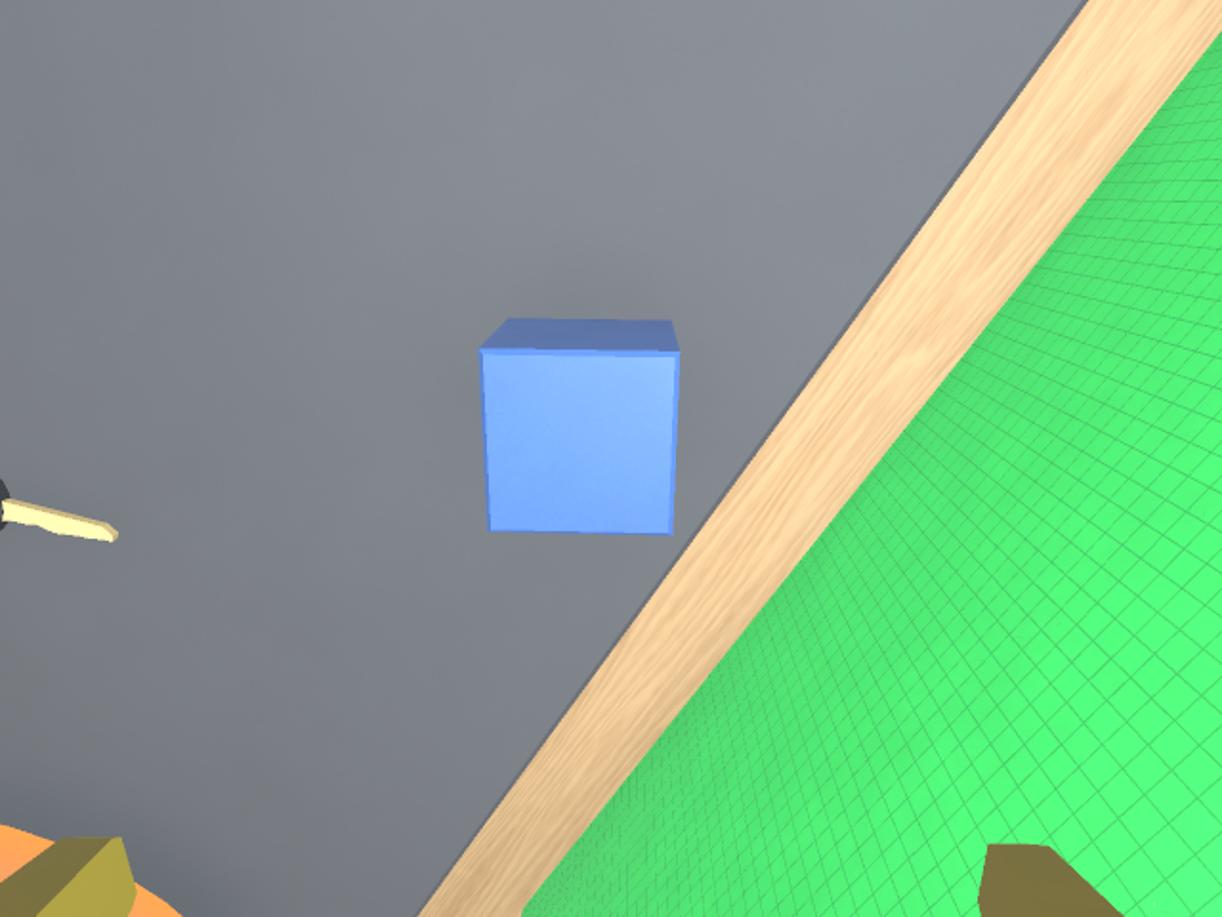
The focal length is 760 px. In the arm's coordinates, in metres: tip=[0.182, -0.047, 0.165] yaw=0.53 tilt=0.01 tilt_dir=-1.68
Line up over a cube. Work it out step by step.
Cube: pixel (579, 426)
Where the gripper would land: (597, 483)
Gap right in the image ≈ -0.001 m
Gap up in the image ≈ 0.028 m
Image right, in the arm's axes = (cos(yaw), sin(yaw)) = (cos(0.53), sin(0.53)) = (0.863, 0.506)
Image up, in the arm's axes = (-sin(yaw), cos(yaw)) = (-0.506, 0.863)
Move = gap right × image right + gap up × image up = -0.001 × (0.863, 0.506) + 0.028 × (-0.506, 0.863) = (-0.015, 0.024) m
Target = tip + move = (0.182, -0.047) + (-0.015, 0.024) = (0.167, -0.023) m
Length of the move = √((-0.015)² + 0.024²) = 0.028 m
Already lined up (within 0.02 m)? 0.028 ≥ 0.02, so no
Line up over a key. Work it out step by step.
Key: pixel (52, 518)
Where the gripper would land: (597, 483)
Gap right in the image ≈ -0.153 m
Gap up in the image ≈ -0.009 m
Image right, in the arm's axes = (cos(yaw), sin(yaw)) = (cos(0.53), sin(0.53)) = (0.863, 0.506)
Image up, in the arm's axes = (-sin(yaw), cos(yaw)) = (-0.506, 0.863)
Move = gap right × image right + gap up × image up = -0.153 × (0.863, 0.506) + (-0.009) × (-0.506, 0.863) = (-0.127, -0.085) m
Target = tip + move = (0.182, -0.047) + (-0.127, -0.085) = (0.055, -0.132) m
Length of the move = √((-0.127)² + (-0.085)²) = 0.153 m
Already lined up (within 0.02 m)? 0.153 ≥ 0.02, so no
